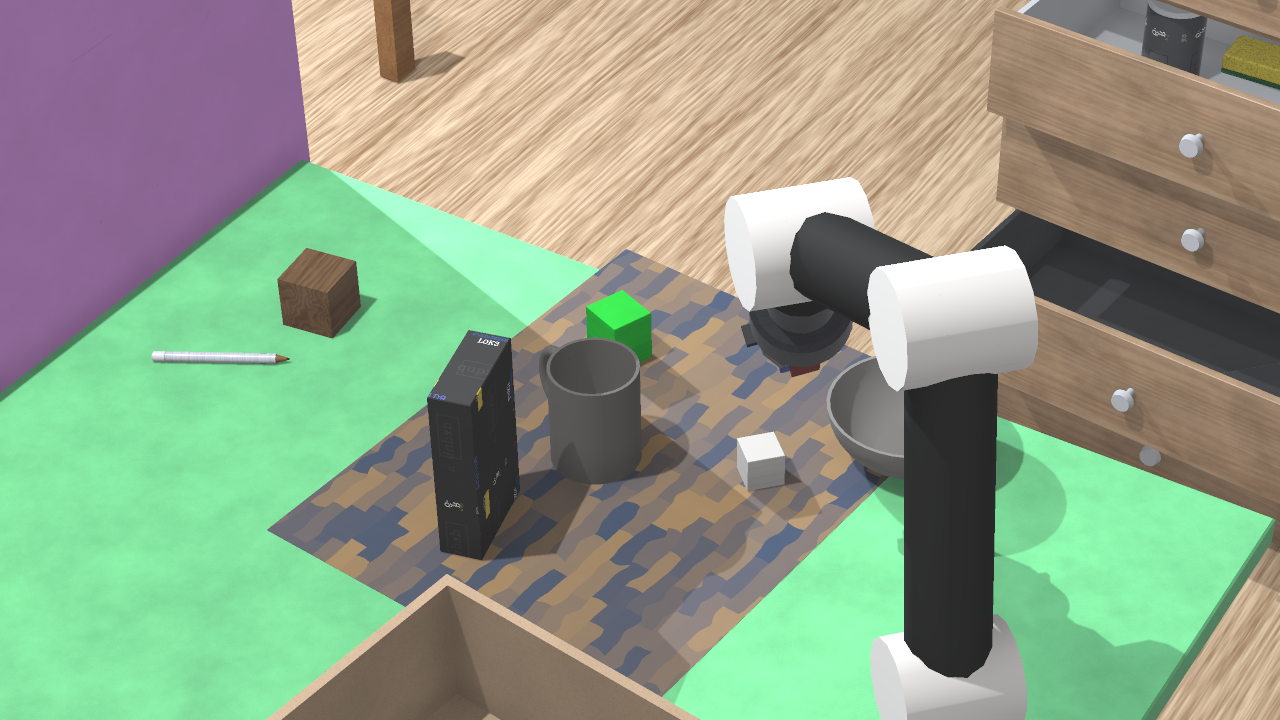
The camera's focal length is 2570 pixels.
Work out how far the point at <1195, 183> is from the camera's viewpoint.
3.0 metres
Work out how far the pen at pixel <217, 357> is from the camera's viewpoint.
2.3 metres
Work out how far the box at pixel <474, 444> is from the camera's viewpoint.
2.1 metres
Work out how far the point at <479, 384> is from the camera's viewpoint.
2.1 metres
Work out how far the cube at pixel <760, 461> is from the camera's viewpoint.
2.2 metres
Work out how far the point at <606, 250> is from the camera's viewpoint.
3.8 metres
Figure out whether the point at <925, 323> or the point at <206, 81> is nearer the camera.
the point at <925, 323>
